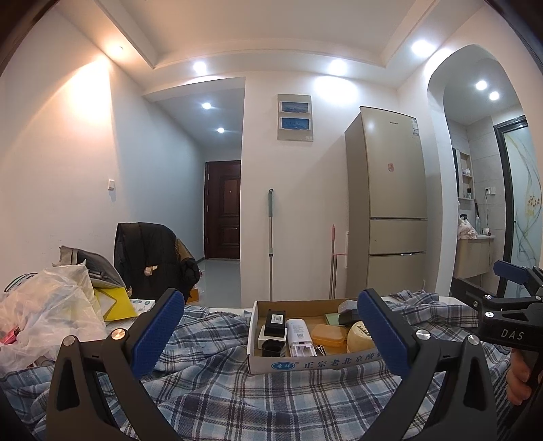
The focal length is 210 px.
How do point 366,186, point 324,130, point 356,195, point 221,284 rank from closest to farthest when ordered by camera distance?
point 366,186 < point 356,195 < point 324,130 < point 221,284

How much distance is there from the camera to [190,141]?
11.331ft

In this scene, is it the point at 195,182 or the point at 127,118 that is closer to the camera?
the point at 127,118

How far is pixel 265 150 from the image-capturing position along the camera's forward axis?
1739mm

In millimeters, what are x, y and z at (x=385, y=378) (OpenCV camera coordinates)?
(160, 211, 204)

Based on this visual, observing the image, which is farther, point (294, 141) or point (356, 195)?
point (294, 141)

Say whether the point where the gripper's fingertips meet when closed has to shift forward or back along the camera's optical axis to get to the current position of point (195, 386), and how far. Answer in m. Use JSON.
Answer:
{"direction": "forward", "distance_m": 0.063}

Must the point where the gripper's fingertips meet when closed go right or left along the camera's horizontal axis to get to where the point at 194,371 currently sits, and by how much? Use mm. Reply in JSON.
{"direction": "left", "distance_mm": 101}

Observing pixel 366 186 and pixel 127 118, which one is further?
pixel 127 118

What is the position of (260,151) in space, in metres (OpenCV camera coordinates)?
(-0.096, -0.680, 1.740)

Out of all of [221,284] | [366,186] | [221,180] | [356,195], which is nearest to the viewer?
[366,186]

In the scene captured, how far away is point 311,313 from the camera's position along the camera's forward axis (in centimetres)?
41.3

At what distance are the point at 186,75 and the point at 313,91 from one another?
1364mm

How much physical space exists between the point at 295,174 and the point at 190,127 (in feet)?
7.975

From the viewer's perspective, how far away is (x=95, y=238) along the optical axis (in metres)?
1.324

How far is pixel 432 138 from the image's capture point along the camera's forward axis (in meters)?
1.303

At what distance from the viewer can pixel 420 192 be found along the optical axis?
1229 mm

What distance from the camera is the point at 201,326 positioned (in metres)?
0.337

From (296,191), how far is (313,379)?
5.299 feet

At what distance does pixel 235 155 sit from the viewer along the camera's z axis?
428.6 centimetres

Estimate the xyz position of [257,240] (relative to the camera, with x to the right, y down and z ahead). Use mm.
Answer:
(-121, 98, 1762)

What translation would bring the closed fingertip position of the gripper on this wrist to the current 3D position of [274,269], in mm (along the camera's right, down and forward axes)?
(23, 307, 1630)

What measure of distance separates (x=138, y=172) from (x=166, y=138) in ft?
2.888

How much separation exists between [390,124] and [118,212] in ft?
8.230

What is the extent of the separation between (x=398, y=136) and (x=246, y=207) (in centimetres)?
136.1

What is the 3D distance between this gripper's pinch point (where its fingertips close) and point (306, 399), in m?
0.190

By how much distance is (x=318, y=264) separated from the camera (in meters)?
1.748
